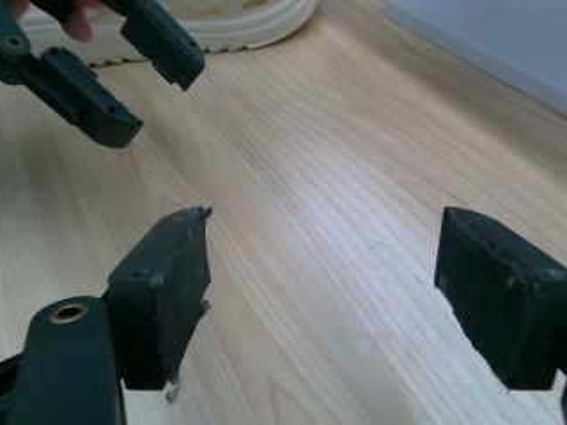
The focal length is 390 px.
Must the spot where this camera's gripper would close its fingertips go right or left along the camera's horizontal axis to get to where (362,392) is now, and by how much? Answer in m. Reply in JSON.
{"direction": "right", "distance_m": 0.021}

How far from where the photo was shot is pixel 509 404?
144mm

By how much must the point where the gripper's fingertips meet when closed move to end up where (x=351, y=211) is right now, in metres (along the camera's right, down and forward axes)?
(0.025, -0.007, 0.092)

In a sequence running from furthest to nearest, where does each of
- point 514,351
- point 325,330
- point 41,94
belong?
point 325,330
point 41,94
point 514,351

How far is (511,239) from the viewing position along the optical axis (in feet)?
0.257

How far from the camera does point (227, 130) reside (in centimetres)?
25.6

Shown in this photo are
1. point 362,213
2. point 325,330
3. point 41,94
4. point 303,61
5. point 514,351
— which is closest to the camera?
point 514,351

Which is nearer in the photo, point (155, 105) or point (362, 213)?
point (362, 213)

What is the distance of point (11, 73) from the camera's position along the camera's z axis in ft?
0.463

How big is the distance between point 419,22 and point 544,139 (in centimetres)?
12.2

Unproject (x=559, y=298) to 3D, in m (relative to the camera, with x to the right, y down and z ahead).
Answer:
(0.047, 0.015, 0.064)

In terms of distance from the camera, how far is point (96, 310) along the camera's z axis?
0.069 metres

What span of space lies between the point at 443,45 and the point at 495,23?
33mm

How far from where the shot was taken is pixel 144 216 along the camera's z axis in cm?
23.0

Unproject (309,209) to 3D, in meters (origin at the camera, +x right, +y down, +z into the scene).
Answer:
(0.014, -0.001, 0.210)

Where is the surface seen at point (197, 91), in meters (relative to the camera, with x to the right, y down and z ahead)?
(-0.063, -0.089, 0.284)

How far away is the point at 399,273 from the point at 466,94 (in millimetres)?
127

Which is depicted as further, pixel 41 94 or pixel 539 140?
pixel 539 140

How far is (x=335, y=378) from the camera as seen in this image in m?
0.162

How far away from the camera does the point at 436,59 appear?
254 mm

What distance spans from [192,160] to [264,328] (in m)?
0.121

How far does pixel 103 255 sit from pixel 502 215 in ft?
0.701

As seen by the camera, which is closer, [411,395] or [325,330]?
[411,395]

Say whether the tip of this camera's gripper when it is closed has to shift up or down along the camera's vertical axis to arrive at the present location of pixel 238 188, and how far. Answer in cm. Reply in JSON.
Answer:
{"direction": "up", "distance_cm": 2.0}

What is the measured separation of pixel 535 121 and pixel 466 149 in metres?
0.043

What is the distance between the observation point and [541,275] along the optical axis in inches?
2.55

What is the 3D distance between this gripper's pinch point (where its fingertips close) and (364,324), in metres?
0.078
